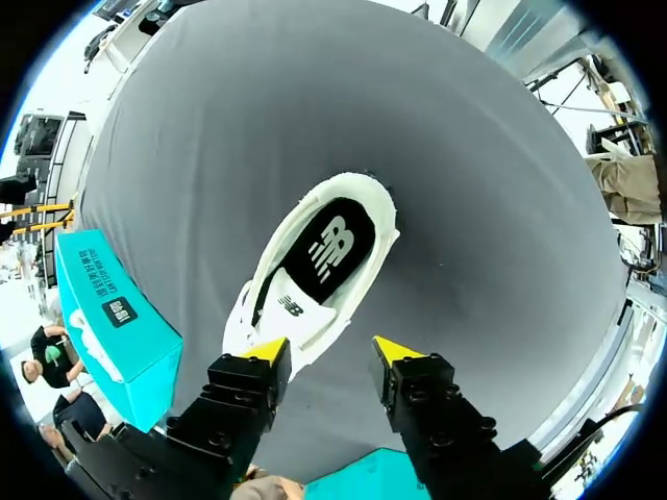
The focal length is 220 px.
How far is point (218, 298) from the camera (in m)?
0.262
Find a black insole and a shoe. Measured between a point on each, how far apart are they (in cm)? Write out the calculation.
Black insole: pixel (337, 240), depth ~ 19.3 cm
Shoe: pixel (323, 257), depth ~ 19.6 cm
Difference across the image ~ 2.0 cm
Depth difference = 19.6 - 19.3 = 0.3 cm
Straight-line distance = sqrt(difference across the image**2 + depth difference**2) = sqrt(2.0**2 + 0.3**2) = 2.0 cm
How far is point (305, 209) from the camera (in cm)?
15.2
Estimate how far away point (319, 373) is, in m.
0.262
